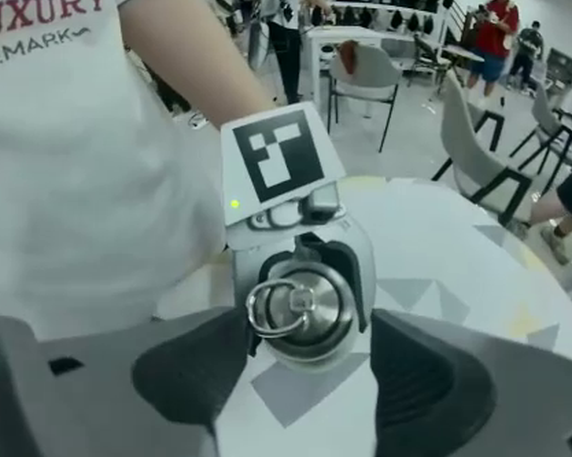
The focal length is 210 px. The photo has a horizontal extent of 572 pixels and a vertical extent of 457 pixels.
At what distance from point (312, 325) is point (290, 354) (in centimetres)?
1.9

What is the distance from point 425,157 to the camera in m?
1.376

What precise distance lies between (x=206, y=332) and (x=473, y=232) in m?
0.357

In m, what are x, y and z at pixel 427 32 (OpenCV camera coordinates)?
(1.839, -2.625, 1.641)

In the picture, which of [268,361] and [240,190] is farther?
[268,361]

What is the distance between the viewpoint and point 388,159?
4.583ft

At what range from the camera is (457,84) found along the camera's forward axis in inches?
16.93

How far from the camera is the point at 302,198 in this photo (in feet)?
0.497

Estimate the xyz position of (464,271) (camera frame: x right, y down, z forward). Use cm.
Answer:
(23.5, 6.4, 21.6)

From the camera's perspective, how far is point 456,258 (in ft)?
0.746

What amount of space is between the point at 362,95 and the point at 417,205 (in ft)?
4.391

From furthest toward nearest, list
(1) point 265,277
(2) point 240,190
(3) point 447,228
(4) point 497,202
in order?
(4) point 497,202 → (3) point 447,228 → (1) point 265,277 → (2) point 240,190

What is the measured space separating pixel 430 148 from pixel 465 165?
1.185m

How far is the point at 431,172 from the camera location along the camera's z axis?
4.211 feet

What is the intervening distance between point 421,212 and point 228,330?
0.313m

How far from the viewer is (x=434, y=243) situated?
0.247 metres

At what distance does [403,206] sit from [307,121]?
0.785ft

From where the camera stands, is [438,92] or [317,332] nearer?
[317,332]

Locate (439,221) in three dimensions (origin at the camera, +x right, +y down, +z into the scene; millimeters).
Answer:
(233, -6, 264)

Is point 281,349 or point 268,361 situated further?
point 268,361

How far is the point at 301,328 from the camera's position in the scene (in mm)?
94

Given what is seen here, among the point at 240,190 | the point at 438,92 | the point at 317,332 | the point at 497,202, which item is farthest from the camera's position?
the point at 438,92

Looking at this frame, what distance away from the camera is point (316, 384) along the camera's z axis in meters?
0.188
